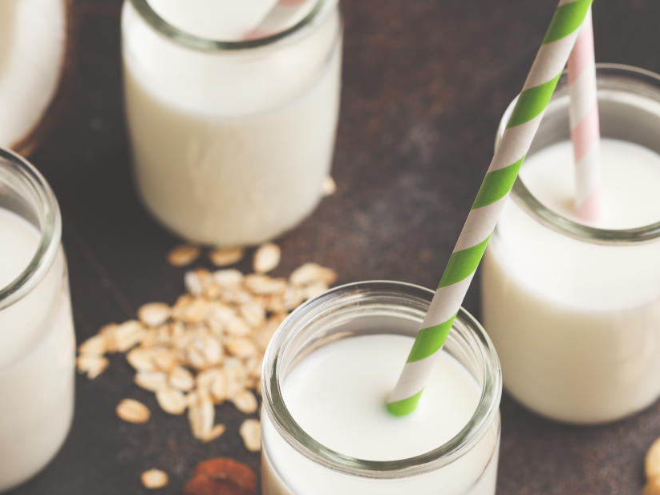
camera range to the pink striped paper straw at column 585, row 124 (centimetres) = 52
